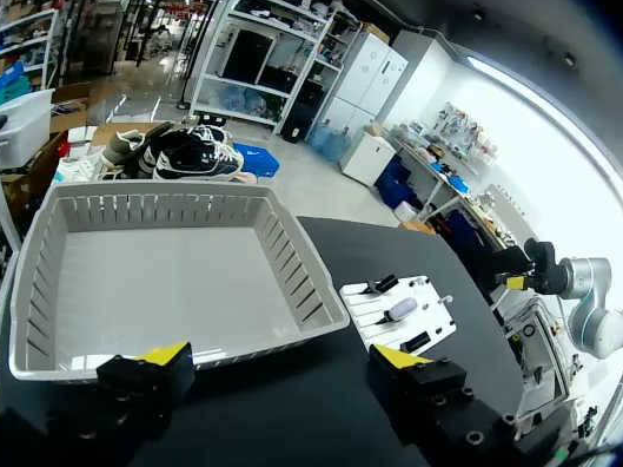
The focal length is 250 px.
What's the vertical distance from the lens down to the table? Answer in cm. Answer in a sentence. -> The camera is at 27.1 cm.
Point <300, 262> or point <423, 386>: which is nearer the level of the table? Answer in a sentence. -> It's point <300, 262>.
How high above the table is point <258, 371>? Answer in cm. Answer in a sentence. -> It's 0.0 cm up.
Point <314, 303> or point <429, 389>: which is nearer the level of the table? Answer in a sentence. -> It's point <314, 303>.
